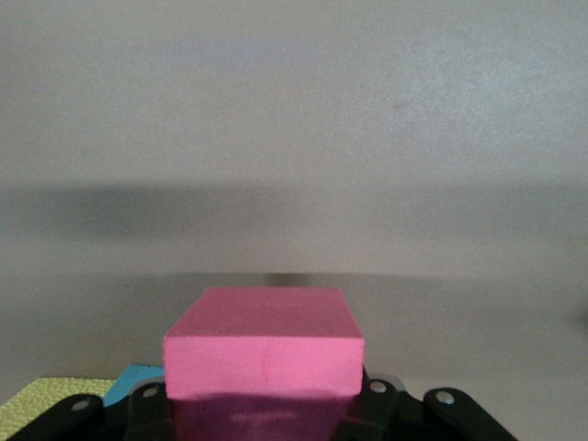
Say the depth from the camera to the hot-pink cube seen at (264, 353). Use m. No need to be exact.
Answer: 0.11 m
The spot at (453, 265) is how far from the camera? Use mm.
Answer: 200 mm
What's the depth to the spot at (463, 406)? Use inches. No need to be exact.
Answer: 4 in
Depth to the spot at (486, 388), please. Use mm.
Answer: 213 mm
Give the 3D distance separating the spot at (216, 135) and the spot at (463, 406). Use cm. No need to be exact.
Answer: 16 cm
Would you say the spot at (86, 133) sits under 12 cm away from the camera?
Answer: no
